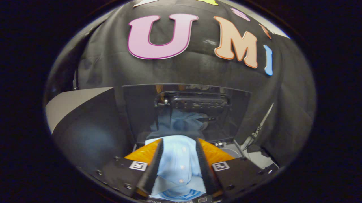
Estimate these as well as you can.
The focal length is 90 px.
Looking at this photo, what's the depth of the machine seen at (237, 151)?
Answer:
9.8 inches
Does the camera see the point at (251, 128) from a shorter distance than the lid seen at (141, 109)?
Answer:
No
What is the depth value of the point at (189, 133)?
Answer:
10.3 inches
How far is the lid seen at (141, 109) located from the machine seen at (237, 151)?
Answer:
13.5 inches
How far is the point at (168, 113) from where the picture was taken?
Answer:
8.8 inches
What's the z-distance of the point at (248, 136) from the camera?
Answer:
29.0 inches
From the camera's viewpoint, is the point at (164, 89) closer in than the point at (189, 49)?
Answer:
Yes
